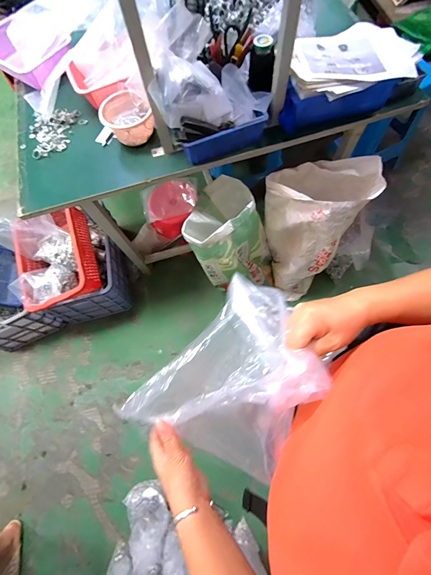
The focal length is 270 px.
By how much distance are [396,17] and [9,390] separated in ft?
9.443

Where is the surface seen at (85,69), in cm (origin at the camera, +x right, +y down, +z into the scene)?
(-37.6, -62.9, 78.5)

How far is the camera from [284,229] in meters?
0.978

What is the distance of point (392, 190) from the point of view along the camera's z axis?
4.562ft

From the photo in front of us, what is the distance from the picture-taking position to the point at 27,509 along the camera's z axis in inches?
44.27

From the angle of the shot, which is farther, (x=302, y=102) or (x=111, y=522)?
(x=111, y=522)

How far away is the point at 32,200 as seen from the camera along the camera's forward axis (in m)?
0.761

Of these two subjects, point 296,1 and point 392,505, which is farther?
point 296,1

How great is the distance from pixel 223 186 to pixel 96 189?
46.0 centimetres

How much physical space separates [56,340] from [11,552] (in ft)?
2.662

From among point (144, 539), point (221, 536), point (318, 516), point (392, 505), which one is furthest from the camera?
point (144, 539)

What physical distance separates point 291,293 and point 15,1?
65.29 inches

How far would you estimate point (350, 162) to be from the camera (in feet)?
2.929

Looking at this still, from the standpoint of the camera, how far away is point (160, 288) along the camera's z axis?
1413 millimetres

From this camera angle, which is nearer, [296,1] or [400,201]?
[296,1]

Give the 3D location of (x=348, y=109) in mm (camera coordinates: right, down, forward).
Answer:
(362, -483, 741)

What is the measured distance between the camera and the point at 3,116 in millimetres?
1909

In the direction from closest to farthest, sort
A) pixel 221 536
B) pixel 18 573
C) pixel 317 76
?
pixel 221 536 → pixel 317 76 → pixel 18 573

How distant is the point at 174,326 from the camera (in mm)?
1394

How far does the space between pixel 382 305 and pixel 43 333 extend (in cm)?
144.0

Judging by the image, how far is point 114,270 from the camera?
4.029 ft

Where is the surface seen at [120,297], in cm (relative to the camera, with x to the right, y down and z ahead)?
(-43.7, 4.5, 125.6)

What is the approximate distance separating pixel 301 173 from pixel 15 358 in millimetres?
1501
